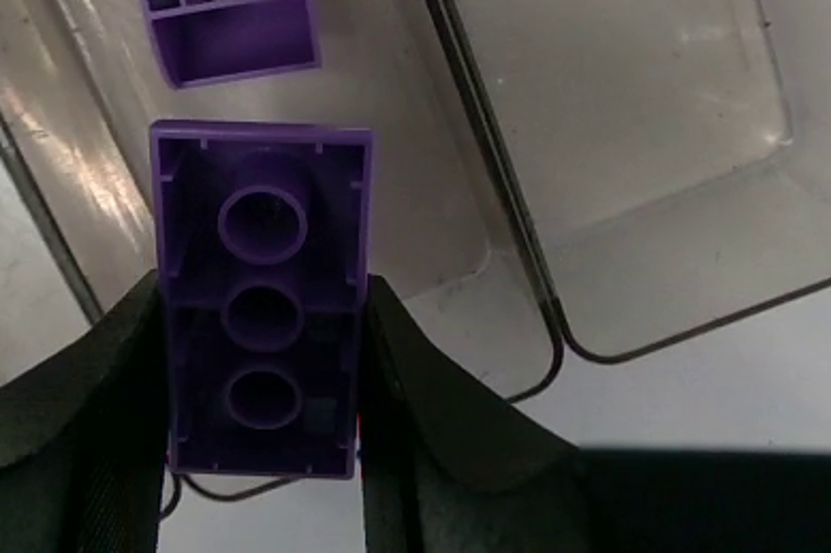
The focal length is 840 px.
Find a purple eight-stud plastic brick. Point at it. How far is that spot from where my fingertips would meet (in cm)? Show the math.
Where the fingertips would meet: pixel (268, 286), depth ≈ 14.9 cm
Purple eight-stud plastic brick: pixel (259, 203), depth ≈ 12.9 cm
Ahead = object depth - fingertip depth = 12.9 - 14.9 = -2.0 cm
Right of the fingertips ≈ -0.1 cm
Down from the fingertips ≈ -1.5 cm
Total distance = √(ahead² + right² + down²) = √((-2.0)² + (-0.1)² + (-1.5)²) = 2.5 cm
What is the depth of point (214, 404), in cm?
13.1
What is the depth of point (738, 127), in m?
0.200
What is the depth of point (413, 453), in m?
0.076
